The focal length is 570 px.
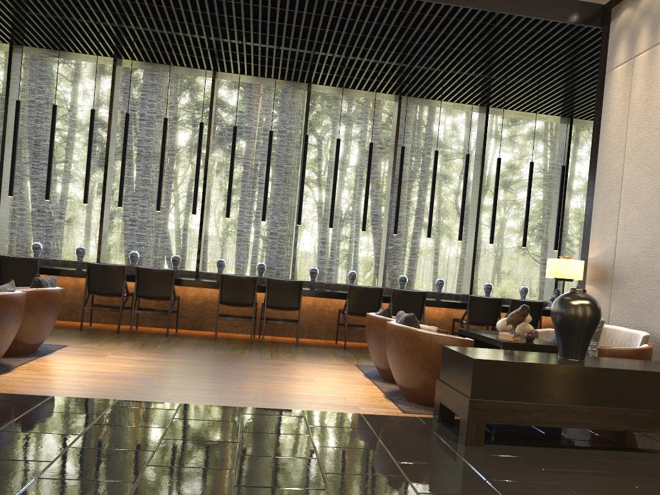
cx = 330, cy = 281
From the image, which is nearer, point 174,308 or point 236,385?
point 236,385

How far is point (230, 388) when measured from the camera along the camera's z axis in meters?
4.39

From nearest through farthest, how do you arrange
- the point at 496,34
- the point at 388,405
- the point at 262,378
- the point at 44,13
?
the point at 388,405 < the point at 262,378 < the point at 496,34 < the point at 44,13

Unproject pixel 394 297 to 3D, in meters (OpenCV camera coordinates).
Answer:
(0.84, 0.21, 7.38)

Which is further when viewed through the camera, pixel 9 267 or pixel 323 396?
pixel 9 267

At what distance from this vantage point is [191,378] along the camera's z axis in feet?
15.1

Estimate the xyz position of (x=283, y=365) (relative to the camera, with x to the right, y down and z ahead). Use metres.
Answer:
(-0.46, 0.83, 5.65)

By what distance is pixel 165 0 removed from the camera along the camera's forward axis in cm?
675

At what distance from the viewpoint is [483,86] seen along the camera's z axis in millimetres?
8700

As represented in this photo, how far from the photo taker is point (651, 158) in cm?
537

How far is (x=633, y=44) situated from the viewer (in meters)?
5.78

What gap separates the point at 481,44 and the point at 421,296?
10.7 ft

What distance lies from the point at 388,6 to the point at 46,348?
5.14 m

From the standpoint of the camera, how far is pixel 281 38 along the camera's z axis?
800cm

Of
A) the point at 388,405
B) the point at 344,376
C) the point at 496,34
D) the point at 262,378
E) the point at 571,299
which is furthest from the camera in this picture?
the point at 496,34

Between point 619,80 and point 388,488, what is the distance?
5337mm

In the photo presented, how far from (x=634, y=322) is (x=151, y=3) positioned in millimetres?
6462

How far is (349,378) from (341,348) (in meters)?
2.06

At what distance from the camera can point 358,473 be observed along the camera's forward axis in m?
2.73

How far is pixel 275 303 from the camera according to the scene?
721cm

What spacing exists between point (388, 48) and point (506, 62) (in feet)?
5.22

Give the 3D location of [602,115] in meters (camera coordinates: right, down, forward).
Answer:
(2.97, -1.81, 6.23)

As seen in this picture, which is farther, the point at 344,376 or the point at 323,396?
the point at 344,376
